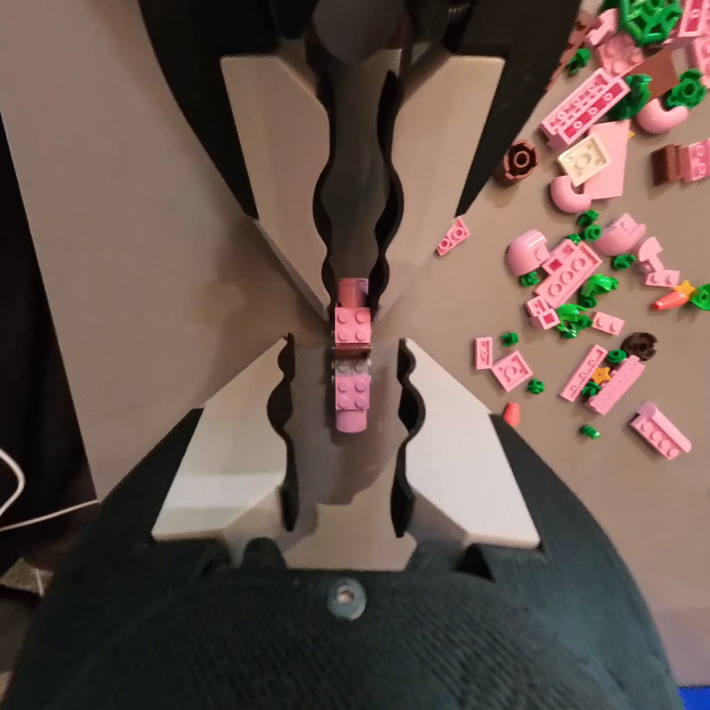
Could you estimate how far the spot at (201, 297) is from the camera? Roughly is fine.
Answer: It's 0.16m away.
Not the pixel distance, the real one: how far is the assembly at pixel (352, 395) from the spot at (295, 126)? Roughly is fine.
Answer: Looks like 0.11m.
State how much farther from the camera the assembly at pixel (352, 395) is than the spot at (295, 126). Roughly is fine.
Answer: About 0.07m further away.
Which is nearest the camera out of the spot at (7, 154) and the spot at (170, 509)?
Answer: Going with the spot at (170, 509).
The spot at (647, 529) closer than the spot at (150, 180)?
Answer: No
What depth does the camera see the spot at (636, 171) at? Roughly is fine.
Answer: Roughly 0.17m from the viewpoint.
